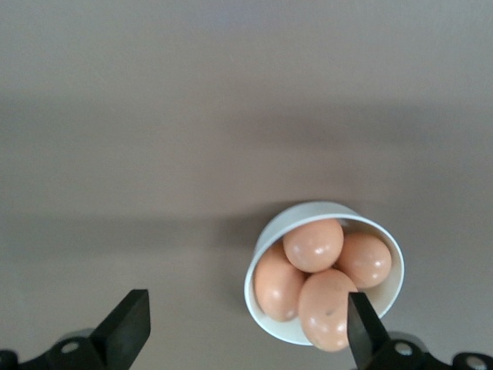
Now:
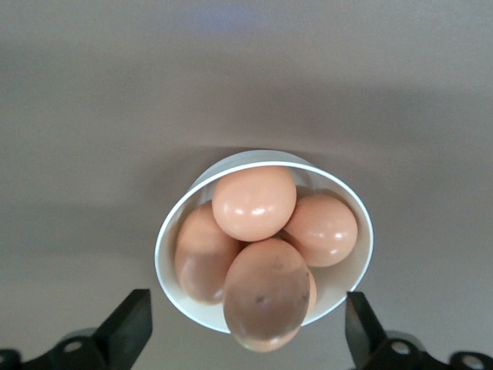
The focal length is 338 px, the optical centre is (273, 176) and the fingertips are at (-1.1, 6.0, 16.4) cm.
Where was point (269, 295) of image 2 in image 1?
[334, 310]
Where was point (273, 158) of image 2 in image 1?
[325, 210]
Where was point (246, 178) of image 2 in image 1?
[309, 228]
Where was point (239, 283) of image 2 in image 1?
[311, 303]
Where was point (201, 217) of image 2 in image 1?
[273, 256]
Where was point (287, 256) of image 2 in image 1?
[342, 281]
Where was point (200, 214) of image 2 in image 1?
[272, 254]
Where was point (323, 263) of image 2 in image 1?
[368, 284]
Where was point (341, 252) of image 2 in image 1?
[380, 275]
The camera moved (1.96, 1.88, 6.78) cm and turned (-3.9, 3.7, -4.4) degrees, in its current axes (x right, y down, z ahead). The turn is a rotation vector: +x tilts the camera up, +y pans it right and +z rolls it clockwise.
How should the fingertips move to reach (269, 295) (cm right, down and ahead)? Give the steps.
Same point in image 1: (334, 310)
Lens distortion: small
With the camera's turn undone = (334, 310) rotated by (3.9, -3.7, 4.4) degrees = (301, 286)
Parallax in x = 301 − 269 = 32 px
Pixels from centre = 301 − 273 = 28 px
Depth = (focal length × move right − pixels from centre × move ahead) / parallax = (338 × 1.96 − 28 × 6.78) / 32 = (662.48 − 189.84) / 32 = 472.64 / 32 = 14.8 cm
Right of the camera = (x − centre x) × depth / focal length = (269 − 273) × 14.8 / 338 = -0.2 cm
Down from the camera = (y − centre y) × depth / focal length = (295 − 176) × 14.8 / 338 = 5.2 cm
From the fingertips = (right, down, depth) − fingertips = (-0.2, 5.2, 14.8) − (-1.1, 6.0, 16.4) = (0.9, -0.8, -1.6) cm
Between the fingers? yes
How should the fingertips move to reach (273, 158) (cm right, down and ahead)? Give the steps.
Same point in image 1: (325, 210)
Lens distortion: small
With the camera's turn undone = (325, 210) rotated by (3.9, -3.7, 4.4) degrees = (301, 190)
Parallax in y = 190 − 158 = 32 px
Pixels from centre = 190 − 176 = 14 px
Depth = (focal length × move down − pixels from centre × move ahead) / parallax = (338 × 1.88 − 14 × 6.78) / 32 = (635.44 − 94.92) / 32 = 540.52 / 32 = 16.9 cm
Right of the camera = (x − centre x) × depth / focal length = (273 − 273) × 16.9 / 338 = 0.0 cm
Down from the camera = (y − centre y) × depth / focal length = (158 − 176) × 16.9 / 338 = -0.9 cm
From the fingertips = (right, down, depth) − fingertips = (0.0, -0.9, 16.9) − (-1.1, 6.0, 16.4) = (1.1, -6.9, 0.5) cm
Between the fingers? no
